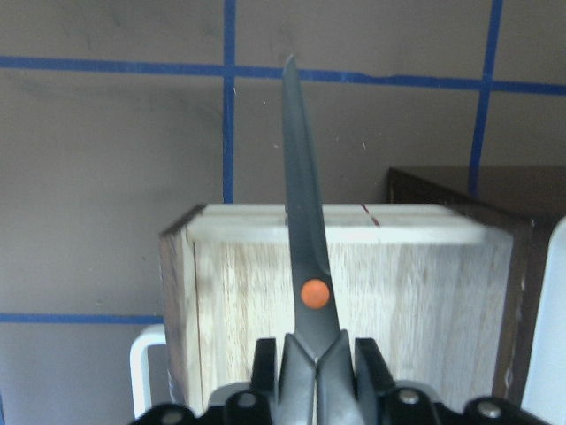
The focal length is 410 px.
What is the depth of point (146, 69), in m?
0.361
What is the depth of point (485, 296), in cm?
28.8
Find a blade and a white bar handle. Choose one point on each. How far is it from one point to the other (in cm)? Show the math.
Blade: pixel (317, 329), depth ≈ 14.5 cm
White bar handle: pixel (152, 336), depth ≈ 26.1 cm
Offset across the image ≈ 10.2 cm
Depth offset = 26.1 - 14.5 = 11.6 cm
Straight-line distance = sqrt(offset across the image^2 + depth offset^2) = sqrt(10.2^2 + 11.6^2) = 15.4 cm
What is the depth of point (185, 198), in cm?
38.9
